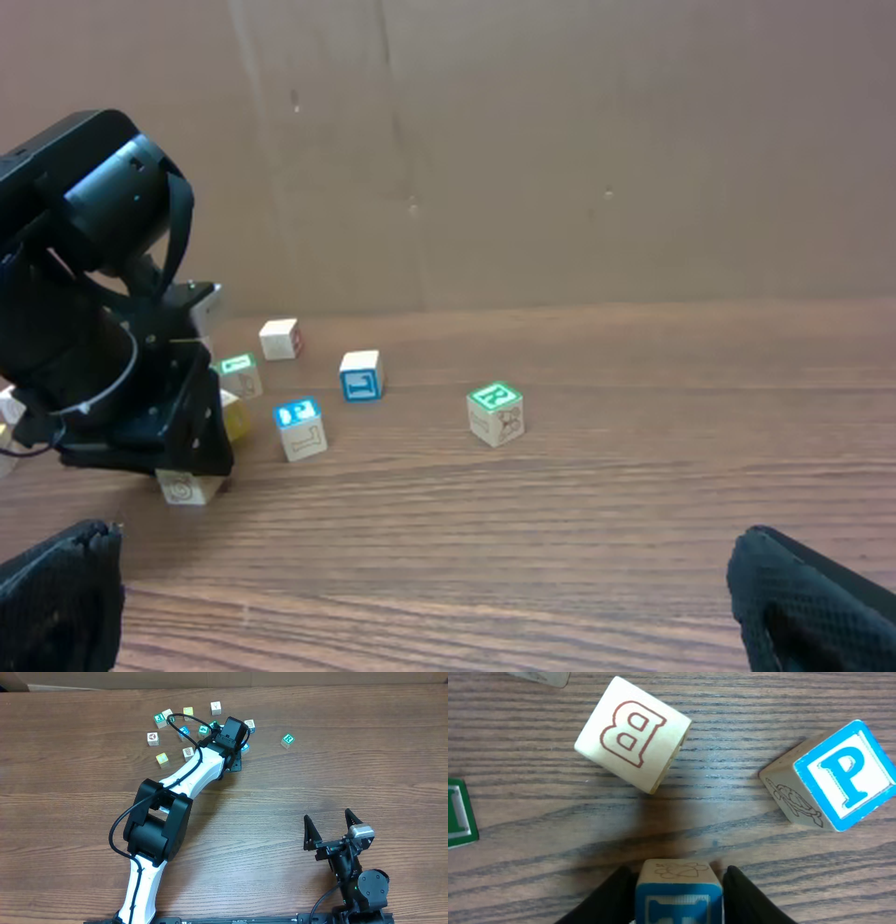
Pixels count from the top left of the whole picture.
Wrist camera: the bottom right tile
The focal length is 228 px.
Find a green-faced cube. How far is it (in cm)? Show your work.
Position in the image: (459, 812)
Edge pixels: (463, 780), (463, 844)
Span in the image = 844 - 780 = 64 px
Real span: about 2.9 cm
Depth = focal length * real span / span in the image = 228 * 2.9 / 64 = 10.3 cm
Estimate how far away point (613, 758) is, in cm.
7.6
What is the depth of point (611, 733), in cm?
7.6
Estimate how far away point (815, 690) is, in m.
0.109
